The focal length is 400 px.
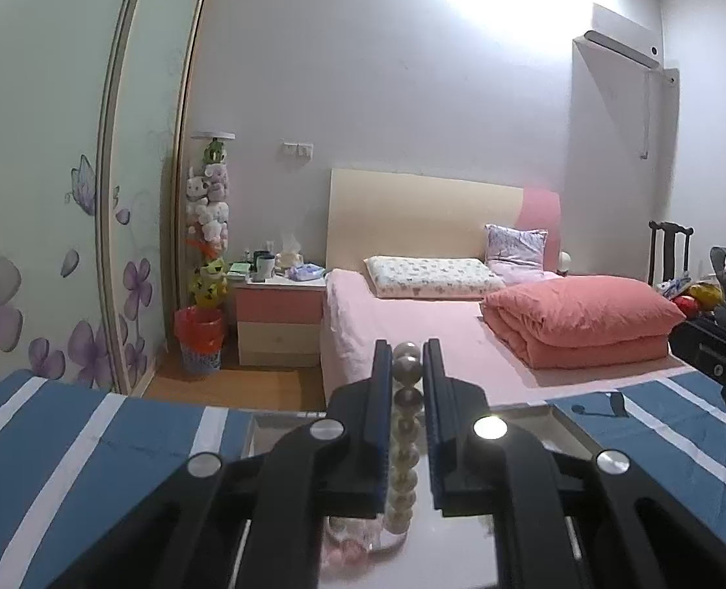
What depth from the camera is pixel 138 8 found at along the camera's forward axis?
42.36 inches

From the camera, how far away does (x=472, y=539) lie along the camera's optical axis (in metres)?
0.264

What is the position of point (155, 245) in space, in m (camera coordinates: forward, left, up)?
(1.823, 1.062, 0.223)

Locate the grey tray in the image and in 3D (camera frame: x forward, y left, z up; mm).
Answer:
[573, 430], at (366, -218, -151)

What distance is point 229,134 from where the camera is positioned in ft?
6.207

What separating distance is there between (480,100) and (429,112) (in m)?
0.350

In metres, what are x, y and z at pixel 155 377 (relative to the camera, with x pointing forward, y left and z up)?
(1.785, 1.043, -0.433)

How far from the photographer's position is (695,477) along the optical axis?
282 mm

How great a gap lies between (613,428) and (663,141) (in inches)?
127.28

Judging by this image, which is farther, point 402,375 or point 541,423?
point 541,423

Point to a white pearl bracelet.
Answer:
(404, 442)

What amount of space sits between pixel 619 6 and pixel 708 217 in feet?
6.011

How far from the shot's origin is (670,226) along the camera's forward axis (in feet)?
6.783

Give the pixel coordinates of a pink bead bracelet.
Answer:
(344, 546)

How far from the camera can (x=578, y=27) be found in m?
2.055

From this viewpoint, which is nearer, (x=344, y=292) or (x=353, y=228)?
(x=344, y=292)

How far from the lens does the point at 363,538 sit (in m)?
0.248

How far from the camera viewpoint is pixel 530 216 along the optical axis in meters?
2.306

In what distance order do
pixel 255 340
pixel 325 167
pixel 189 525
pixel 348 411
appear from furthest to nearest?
pixel 325 167 → pixel 255 340 → pixel 348 411 → pixel 189 525

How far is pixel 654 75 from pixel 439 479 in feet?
11.960
